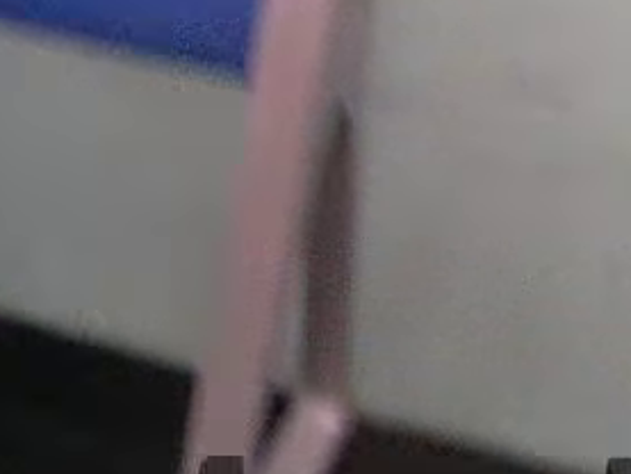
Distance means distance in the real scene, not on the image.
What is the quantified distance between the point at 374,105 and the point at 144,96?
0.379 ft

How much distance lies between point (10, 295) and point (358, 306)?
0.662 feet

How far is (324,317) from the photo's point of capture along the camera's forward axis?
40.8 centimetres

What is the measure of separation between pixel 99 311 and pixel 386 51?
21.9 centimetres

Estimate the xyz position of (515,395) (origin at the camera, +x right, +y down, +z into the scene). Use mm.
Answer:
(98, 77, 435)

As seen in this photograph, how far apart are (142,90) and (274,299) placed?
0.20m

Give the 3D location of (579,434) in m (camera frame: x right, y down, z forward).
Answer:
(0.129, 0.096, 0.433)

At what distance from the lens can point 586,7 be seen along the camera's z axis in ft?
1.16

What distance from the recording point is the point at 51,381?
0.46 m

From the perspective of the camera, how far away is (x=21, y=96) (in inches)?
18.06

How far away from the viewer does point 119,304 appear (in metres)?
0.49

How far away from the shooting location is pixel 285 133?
26.8cm

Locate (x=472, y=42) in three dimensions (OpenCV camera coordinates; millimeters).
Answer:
(67, -83, 374)

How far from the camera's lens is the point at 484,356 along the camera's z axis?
16.98 inches

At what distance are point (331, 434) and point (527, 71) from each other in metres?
0.19

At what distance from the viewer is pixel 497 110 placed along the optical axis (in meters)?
0.38

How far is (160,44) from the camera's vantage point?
0.919 feet

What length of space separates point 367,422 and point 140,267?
143mm
